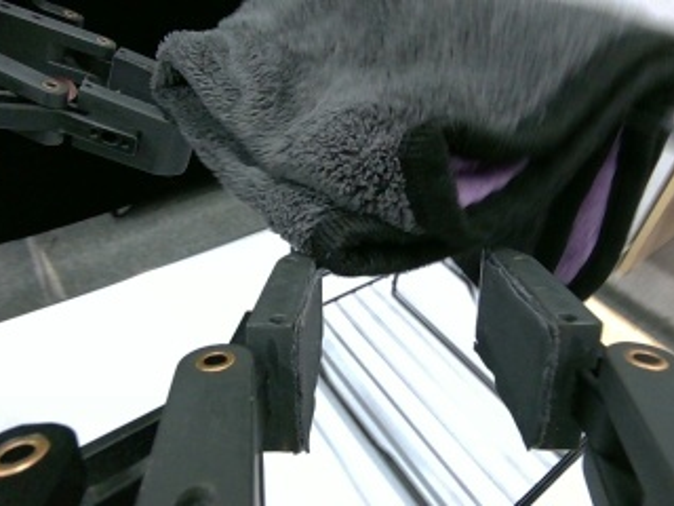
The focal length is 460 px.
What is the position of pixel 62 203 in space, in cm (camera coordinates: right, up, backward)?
(-75.1, 13.5, -128.8)

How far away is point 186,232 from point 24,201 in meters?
0.42

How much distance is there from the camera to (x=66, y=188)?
126.6 cm

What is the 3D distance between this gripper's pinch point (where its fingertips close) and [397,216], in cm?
1.8

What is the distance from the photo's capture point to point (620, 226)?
0.446 ft

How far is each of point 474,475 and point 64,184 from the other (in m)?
1.30

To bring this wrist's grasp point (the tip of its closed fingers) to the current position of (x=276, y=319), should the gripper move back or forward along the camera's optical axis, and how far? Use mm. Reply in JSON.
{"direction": "back", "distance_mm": 36}

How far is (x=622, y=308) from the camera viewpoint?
4.055 ft

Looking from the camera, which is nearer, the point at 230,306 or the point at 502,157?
the point at 502,157

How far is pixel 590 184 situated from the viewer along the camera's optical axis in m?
0.12

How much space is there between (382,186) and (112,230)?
149.1 cm

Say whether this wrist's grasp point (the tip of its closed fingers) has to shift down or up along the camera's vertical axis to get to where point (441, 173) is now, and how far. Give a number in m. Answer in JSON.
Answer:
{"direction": "up", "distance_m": 0.028}

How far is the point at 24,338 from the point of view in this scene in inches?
14.55

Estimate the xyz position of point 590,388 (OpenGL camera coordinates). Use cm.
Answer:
(3.9, -2.1, -6.8)

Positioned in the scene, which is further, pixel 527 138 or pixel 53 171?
pixel 53 171

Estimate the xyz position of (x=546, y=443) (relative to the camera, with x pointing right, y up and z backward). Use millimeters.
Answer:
(36, -33, -76)

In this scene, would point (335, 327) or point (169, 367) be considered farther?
point (335, 327)

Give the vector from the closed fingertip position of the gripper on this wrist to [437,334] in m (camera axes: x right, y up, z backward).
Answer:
(0.072, -0.062, -0.282)

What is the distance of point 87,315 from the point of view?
0.39 meters

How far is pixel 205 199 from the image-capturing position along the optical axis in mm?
1593

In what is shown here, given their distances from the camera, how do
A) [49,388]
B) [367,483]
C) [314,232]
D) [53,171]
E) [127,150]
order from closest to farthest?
[314,232], [127,150], [367,483], [49,388], [53,171]

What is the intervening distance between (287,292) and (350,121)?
0.06m

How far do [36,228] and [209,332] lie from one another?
46.02 inches

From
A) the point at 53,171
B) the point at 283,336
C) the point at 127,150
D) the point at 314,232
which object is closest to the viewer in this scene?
the point at 283,336

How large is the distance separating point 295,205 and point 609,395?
7.5 centimetres

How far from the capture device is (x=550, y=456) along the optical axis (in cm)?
31.2

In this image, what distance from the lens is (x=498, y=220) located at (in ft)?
0.33
